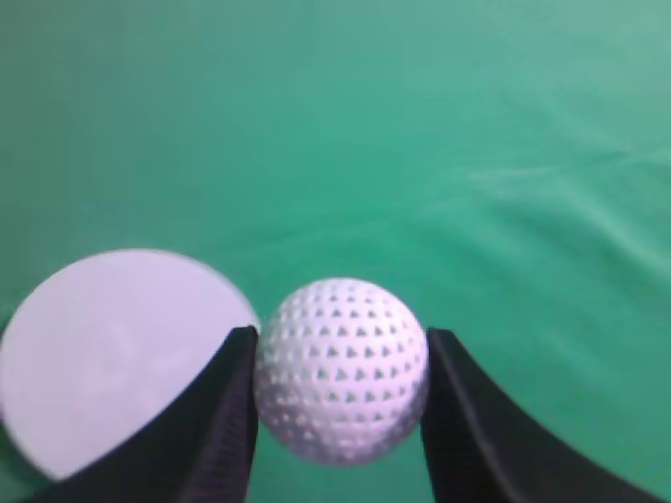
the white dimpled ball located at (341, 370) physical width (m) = 0.03
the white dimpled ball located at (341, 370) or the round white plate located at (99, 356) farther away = round white plate
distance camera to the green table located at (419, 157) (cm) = 27
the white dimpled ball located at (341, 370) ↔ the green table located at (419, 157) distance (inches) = 7
